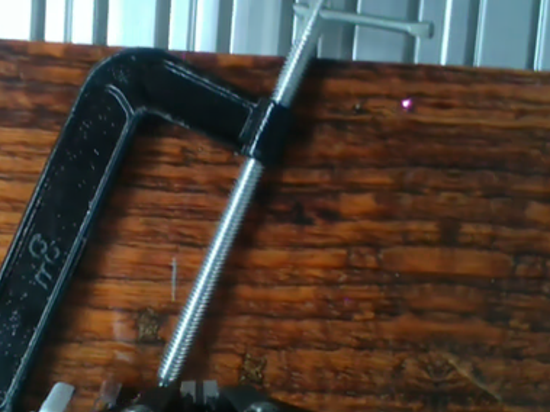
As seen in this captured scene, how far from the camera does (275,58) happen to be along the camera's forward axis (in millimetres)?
421

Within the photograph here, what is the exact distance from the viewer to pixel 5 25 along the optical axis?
1.329 feet

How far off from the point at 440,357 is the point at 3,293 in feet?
0.94

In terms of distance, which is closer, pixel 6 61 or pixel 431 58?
pixel 6 61

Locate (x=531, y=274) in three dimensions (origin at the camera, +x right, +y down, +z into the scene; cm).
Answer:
(16.6, 4.5, 44.5)

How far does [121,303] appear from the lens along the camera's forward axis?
1.386 feet

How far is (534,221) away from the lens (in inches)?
17.42

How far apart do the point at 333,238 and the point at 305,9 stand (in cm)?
14.6

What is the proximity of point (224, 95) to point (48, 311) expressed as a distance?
0.579 ft

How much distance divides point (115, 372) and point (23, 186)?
136 mm

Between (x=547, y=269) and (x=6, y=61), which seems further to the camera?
(x=547, y=269)

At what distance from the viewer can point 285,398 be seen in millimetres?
437

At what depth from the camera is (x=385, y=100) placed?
428mm

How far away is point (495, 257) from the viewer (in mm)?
442

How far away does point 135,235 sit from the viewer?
0.42m

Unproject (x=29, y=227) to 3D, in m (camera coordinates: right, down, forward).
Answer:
(-0.155, 0.013, 0.403)

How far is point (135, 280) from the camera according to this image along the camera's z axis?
422mm

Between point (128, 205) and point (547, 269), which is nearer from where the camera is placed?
point (128, 205)

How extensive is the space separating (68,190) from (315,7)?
0.626 feet

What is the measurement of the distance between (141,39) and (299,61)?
102 mm

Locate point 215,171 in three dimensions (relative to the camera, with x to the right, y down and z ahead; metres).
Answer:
(-0.038, -0.022, 0.422)
